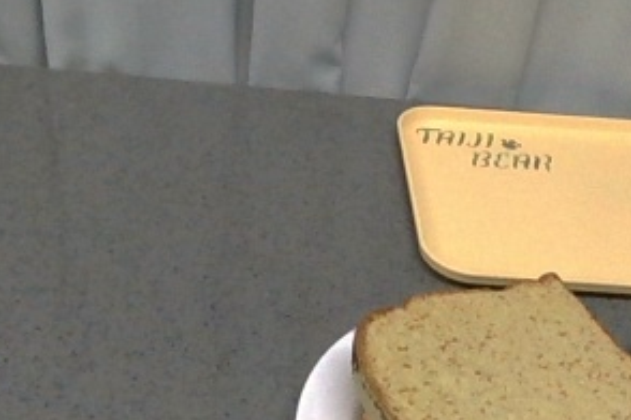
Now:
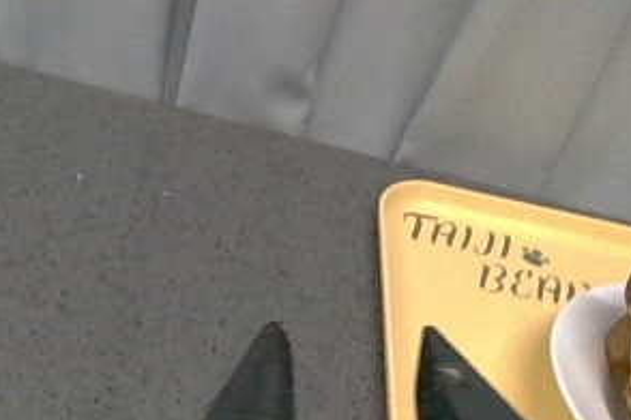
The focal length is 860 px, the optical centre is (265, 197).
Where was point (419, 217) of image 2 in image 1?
[427, 130]
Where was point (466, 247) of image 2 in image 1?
[462, 144]
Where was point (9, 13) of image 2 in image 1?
[126, 39]
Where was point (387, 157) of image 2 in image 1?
[401, 97]
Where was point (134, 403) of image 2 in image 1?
[263, 246]
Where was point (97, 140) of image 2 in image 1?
[201, 112]
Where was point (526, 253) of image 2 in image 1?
[504, 142]
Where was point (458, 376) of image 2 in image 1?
on the gripper
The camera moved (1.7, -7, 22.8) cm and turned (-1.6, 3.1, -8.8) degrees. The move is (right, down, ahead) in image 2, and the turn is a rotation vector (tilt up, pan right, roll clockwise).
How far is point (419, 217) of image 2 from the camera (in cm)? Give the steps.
Same point in image 1: (427, 130)
Lens distortion: small
Without the rotation = (427, 130) rotated by (1.6, -3.1, 8.8) degrees = (390, 128)
Shift in y = 128 − 217 = -89 px
Pixels from centre = 128 − 197 = -69 px
Depth = (focal length × move down − pixels from centre × move ahead) ÷ shift = (860 × (-7) − (-69) × 22.8) ÷ (-89) = (-6020 − (-1573.2)) ÷ (-89) = -4446.8 ÷ (-89) = 50.0 cm
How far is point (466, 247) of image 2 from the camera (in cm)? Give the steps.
Same point in image 1: (462, 144)
Lens distortion: small
Without the rotation = (462, 144) rotated by (1.6, -3.1, 8.8) degrees = (422, 148)
Shift in y = 148 − 247 = -99 px
Pixels from centre = 148 − 197 = -49 px
Depth = (focal length × move down − pixels from centre × move ahead) ÷ shift = (860 × (-7) − (-49) × 22.8) ÷ (-99) = (-6020 − (-1117.2)) ÷ (-99) = -4902.8 ÷ (-99) = 49.5 cm
